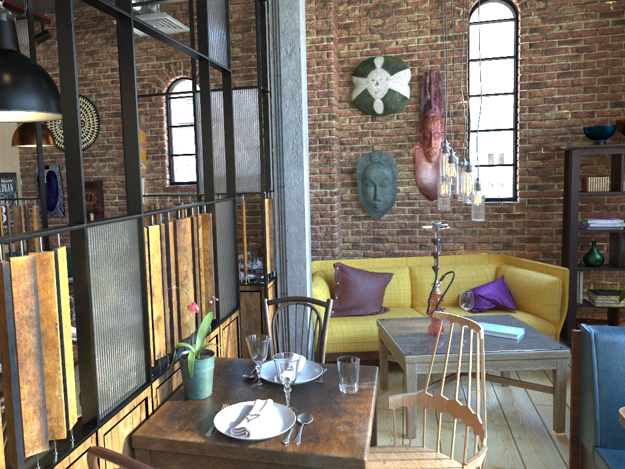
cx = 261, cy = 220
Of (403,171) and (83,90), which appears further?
(83,90)

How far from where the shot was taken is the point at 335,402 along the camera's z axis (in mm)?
1923

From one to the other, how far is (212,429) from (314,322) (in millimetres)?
2294

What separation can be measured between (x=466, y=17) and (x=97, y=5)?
3.90 meters

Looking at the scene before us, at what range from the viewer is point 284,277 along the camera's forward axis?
145 inches

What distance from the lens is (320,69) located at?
4631mm

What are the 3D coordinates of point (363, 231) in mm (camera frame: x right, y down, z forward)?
(954, 104, 5030)

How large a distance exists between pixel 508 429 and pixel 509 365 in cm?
43

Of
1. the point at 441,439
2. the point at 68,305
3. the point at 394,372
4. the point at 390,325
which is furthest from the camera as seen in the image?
the point at 394,372

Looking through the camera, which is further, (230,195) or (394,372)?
(394,372)

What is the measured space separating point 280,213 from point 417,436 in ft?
5.27

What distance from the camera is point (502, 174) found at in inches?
189

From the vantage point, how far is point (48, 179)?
5.72 metres

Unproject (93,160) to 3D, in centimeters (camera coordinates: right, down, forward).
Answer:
(-178, -63, 569)

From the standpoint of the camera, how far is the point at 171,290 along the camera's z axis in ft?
6.95

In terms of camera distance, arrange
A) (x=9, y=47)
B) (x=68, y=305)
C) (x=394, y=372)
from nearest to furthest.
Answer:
(x=68, y=305), (x=9, y=47), (x=394, y=372)

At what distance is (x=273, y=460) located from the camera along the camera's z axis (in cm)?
162

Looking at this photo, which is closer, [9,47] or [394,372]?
[9,47]

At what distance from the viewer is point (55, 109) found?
253 cm

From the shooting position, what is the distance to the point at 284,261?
12.1 feet

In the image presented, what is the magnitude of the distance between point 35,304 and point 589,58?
4.74 meters

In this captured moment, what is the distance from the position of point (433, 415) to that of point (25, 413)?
2.73 metres

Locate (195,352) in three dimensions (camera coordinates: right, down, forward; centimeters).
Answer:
(-25, 49, 202)
